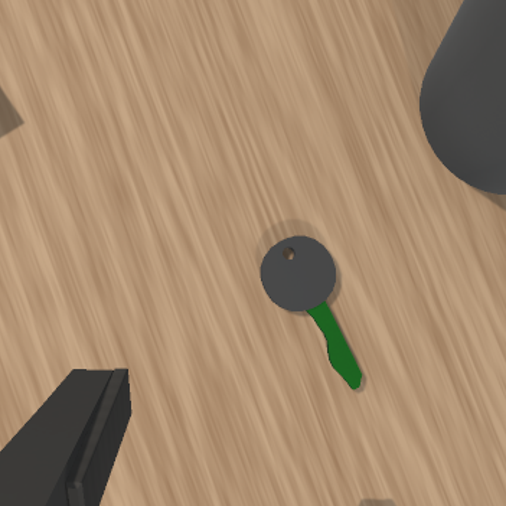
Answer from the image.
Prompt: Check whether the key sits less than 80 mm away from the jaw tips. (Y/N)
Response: N

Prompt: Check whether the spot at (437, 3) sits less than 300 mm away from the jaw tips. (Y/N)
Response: Y

